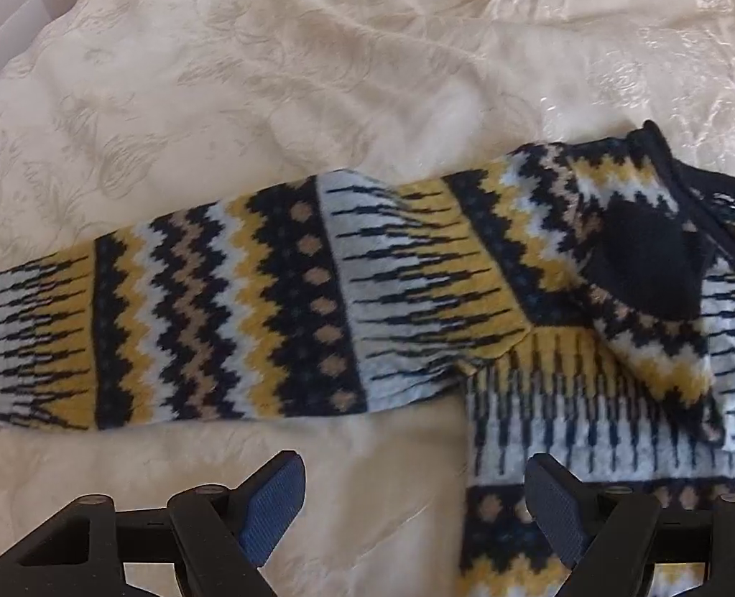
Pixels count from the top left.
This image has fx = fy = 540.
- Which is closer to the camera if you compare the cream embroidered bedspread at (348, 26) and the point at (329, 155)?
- the point at (329, 155)
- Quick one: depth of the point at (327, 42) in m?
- around 0.40 metres
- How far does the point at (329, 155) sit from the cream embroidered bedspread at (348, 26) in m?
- around 0.15 metres
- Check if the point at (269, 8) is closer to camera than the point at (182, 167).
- no
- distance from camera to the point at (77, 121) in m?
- around 0.36 metres
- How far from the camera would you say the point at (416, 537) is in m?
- around 0.21 metres
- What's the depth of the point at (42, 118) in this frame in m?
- around 0.36 metres
